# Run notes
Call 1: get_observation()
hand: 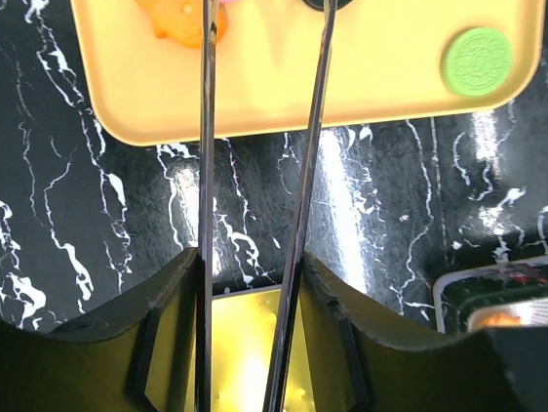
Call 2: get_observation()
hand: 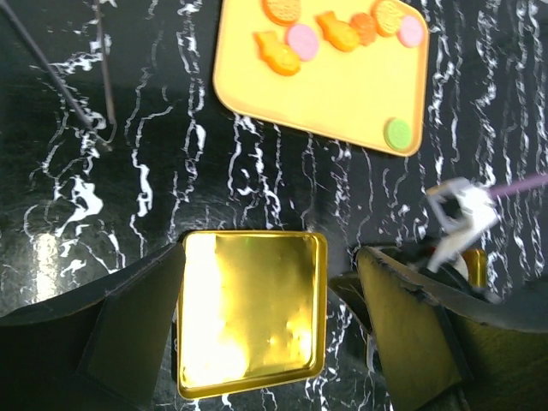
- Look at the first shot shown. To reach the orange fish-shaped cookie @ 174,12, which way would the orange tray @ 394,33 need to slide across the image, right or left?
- Left
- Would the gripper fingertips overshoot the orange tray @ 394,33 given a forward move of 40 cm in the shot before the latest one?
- Yes
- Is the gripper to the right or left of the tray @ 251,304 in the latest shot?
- Right
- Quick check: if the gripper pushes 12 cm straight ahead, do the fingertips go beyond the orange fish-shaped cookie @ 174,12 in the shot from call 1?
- No
